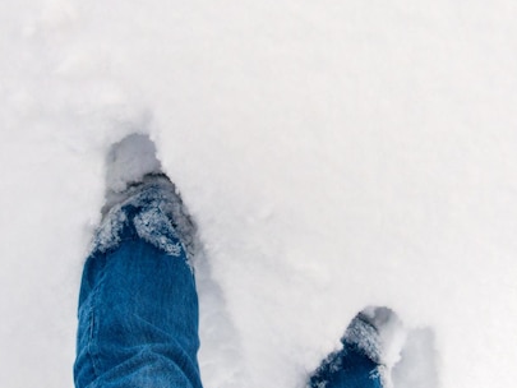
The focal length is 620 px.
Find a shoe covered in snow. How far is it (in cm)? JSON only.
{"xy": [142, 202], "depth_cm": 87.8}
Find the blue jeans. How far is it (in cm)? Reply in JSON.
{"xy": [165, 349], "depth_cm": 75.2}
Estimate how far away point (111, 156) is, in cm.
89.8
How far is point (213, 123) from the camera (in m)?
0.868
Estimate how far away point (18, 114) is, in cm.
88.3
